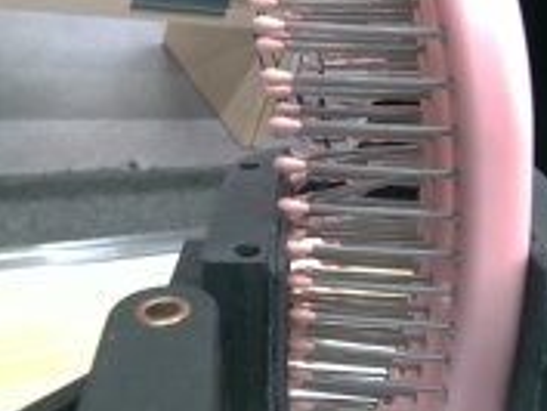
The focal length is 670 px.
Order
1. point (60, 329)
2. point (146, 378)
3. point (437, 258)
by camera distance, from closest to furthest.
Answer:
point (146, 378) < point (437, 258) < point (60, 329)

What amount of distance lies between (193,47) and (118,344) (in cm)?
189.7

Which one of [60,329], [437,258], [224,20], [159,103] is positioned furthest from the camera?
[159,103]

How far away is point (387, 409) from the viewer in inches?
3.71

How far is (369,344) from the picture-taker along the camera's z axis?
95 millimetres

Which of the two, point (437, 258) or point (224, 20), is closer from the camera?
point (437, 258)

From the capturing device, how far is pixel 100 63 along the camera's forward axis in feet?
6.044

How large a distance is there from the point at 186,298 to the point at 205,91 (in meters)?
1.820

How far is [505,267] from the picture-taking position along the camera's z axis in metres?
0.081

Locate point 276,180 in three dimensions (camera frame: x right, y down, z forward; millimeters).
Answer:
(1, -4, 107)

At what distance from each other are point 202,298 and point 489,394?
0.128ft

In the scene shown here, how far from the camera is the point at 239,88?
1.698 m

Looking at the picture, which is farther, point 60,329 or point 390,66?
point 60,329

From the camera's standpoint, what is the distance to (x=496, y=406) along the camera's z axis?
0.282 ft

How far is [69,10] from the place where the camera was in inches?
50.83

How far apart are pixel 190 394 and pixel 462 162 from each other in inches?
1.64

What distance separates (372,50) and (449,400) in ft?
0.153

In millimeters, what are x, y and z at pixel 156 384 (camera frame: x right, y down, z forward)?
(-11, 17, 64)

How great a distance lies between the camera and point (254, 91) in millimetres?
1643

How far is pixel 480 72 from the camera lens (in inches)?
3.02

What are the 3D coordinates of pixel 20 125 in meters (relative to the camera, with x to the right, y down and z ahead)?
(-0.561, -0.180, 1.511)
